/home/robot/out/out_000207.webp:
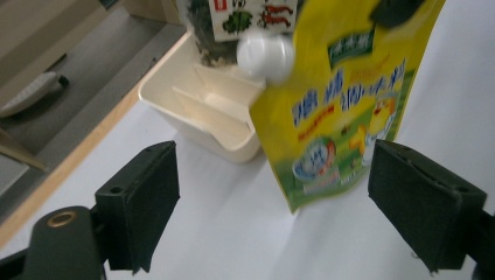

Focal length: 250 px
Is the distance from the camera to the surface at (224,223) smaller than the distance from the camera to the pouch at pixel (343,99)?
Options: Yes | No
No
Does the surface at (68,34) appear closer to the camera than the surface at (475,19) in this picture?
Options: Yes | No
No
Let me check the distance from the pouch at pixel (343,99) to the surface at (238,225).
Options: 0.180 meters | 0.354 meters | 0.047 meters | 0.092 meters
0.180 meters
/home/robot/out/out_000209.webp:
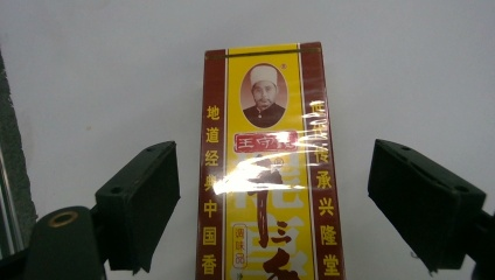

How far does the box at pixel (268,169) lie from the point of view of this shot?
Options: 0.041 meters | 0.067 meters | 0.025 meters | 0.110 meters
0.110 meters
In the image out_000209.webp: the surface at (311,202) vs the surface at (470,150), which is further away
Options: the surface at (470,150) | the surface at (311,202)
the surface at (470,150)
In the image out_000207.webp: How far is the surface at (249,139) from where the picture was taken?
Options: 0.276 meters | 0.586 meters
0.276 meters
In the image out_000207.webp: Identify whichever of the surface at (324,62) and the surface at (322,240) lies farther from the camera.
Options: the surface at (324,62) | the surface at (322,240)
the surface at (322,240)
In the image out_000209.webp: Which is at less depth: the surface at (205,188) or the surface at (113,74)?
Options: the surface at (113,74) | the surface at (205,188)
the surface at (205,188)
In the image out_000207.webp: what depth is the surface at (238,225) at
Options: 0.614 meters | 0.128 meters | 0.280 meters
0.280 meters
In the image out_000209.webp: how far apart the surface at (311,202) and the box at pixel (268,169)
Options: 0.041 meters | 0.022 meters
0.022 meters
